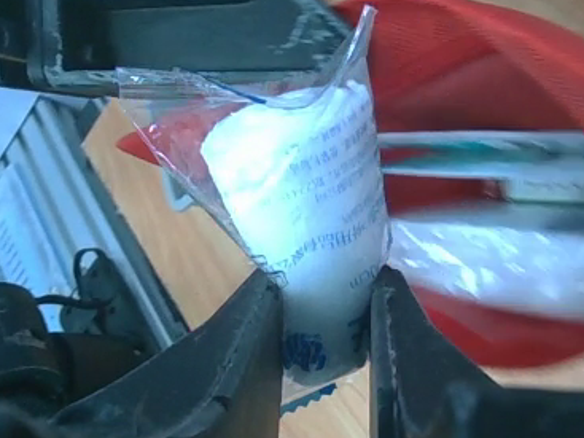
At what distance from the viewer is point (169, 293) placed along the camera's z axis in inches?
19.95

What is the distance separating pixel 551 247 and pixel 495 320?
1.01 inches

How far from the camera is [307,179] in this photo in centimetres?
12.6

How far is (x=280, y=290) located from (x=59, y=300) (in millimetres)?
437

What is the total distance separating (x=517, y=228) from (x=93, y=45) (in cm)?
12.4

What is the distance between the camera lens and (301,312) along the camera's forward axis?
13.2 cm

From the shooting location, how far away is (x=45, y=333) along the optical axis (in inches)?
16.46

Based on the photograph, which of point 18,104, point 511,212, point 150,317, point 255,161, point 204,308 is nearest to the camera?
point 255,161

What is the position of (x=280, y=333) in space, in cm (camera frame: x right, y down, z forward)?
(-0.2, 2.1, 12.5)

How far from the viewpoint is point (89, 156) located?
60.0 centimetres

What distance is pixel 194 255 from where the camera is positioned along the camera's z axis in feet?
1.61

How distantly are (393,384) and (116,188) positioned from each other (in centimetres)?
50.9

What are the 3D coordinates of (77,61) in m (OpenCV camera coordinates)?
(-0.056, -0.041, 0.182)

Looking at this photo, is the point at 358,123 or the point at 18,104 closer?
the point at 358,123

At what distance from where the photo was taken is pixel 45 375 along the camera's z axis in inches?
15.57

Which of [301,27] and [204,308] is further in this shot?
[204,308]

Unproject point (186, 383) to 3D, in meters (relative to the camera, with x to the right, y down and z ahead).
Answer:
(-0.013, 0.020, 0.086)

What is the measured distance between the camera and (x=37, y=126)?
2.197ft

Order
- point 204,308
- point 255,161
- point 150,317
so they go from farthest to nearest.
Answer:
point 150,317 > point 204,308 > point 255,161

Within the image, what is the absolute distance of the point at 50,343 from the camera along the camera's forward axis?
41.9 centimetres

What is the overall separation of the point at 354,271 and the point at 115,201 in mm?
463
